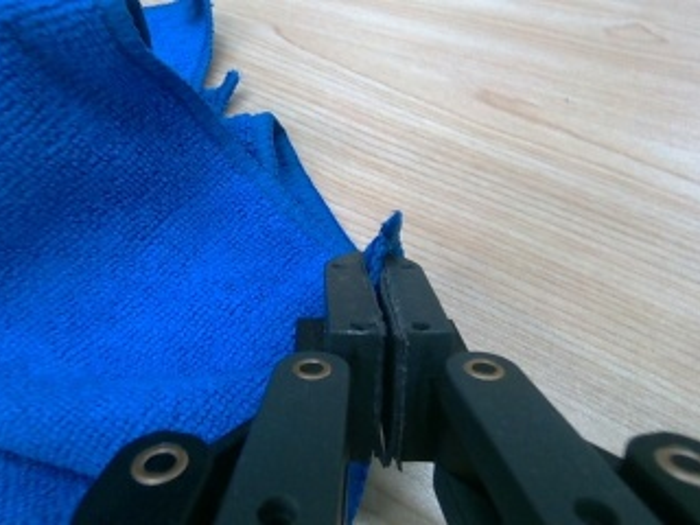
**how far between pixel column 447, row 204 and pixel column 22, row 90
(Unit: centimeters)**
Around 11.6 cm.

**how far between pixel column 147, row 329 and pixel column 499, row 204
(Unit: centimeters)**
Around 10.6 cm.

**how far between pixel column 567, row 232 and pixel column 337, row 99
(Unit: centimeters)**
Around 9.1 cm.

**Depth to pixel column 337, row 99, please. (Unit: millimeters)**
I'd say 173 mm.

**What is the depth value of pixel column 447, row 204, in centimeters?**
Approximately 14.7 cm.

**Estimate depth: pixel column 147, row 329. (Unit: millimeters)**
Around 119 mm.

